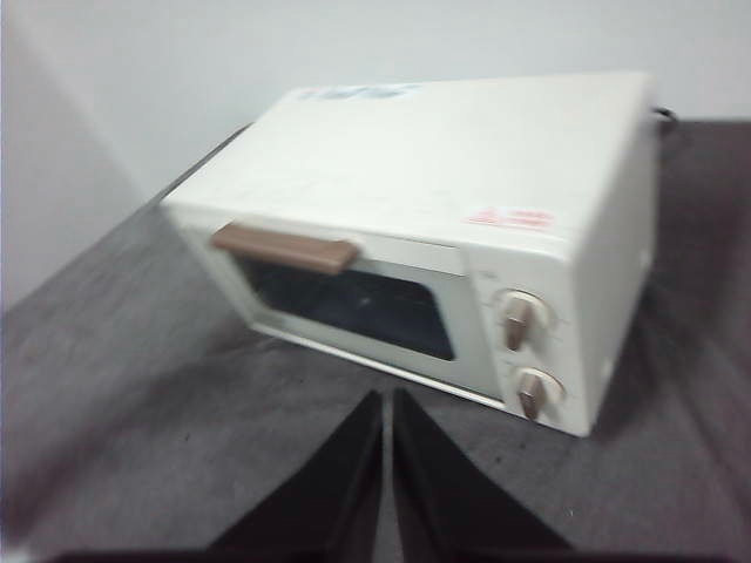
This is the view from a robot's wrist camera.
The range from the camera to the beige bar handle seen at [326, 257] is 14.3 inches.
The TCP must translate sideways to align with the beige bar handle seen at [326, 257], by 1.6 inches left.
